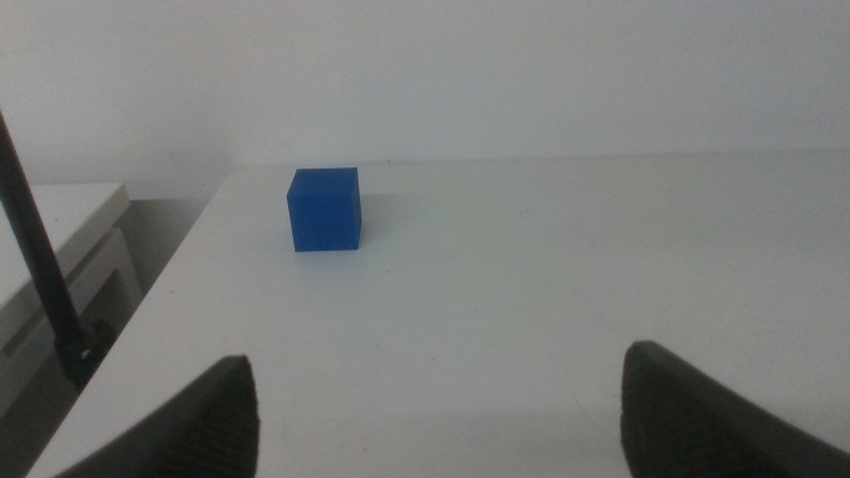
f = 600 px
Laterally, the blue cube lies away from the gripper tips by 8 centimeters left.
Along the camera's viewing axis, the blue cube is 47 centimeters out.
